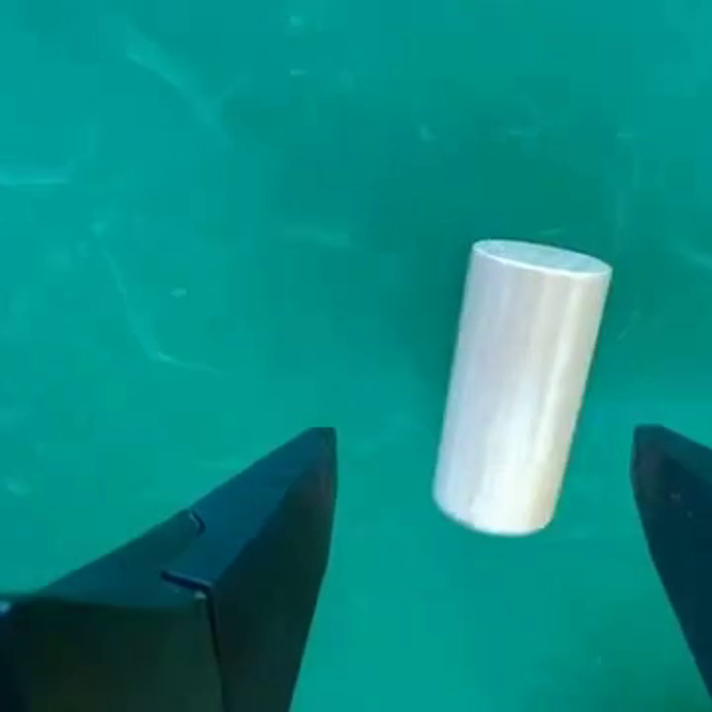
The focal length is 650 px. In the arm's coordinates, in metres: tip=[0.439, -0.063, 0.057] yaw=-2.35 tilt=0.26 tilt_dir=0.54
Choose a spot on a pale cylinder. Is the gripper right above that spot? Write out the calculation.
Pale cylinder: at (521, 386)
Going straight down, the gripper lands at: (521, 406)
Offset right in the image ≈ -0.001 m
Offset up in the image ≈ 0.004 m
Image right, in the arm's axes = (cos(yaw), sin(yaw)) = (cos(-2.35), sin(-2.35)) = (-0.703, -0.711)
Image up, in the arm's axes = (-sin(yaw), cos(yaw)) = (0.711, -0.703)
Move = offset right * image right + offset up * image up = -0.001 * (-0.703, -0.711) + 0.004 * (0.711, -0.703) = (0.004, -0.002) m
Goal = tip + move = (0.439, -0.063) + (0.004, -0.002) = (0.443, -0.065) m
Distance to move = sqrt(0.004^2 + (-0.002)^2) = 0.004 m
Lined up (within 0.02 m)? 0.004 < 0.02, so yes
